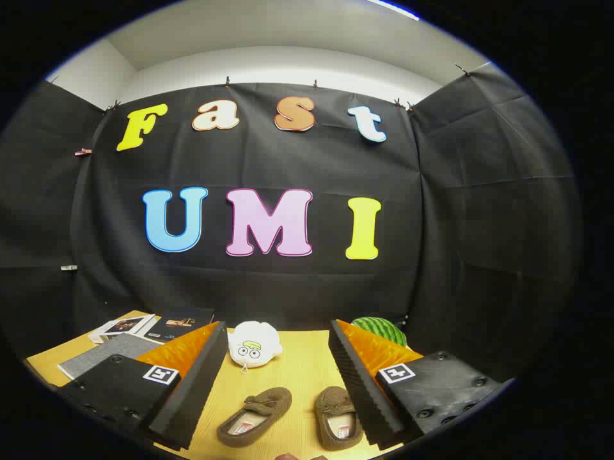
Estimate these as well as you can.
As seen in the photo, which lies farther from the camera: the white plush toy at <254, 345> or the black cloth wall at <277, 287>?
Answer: the black cloth wall
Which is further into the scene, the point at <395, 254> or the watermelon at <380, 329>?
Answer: the point at <395, 254>
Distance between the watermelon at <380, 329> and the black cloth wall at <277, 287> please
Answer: approximately 48.5 cm
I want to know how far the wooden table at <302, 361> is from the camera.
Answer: approximately 51.3 cm
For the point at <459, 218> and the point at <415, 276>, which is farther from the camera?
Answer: the point at <415, 276>
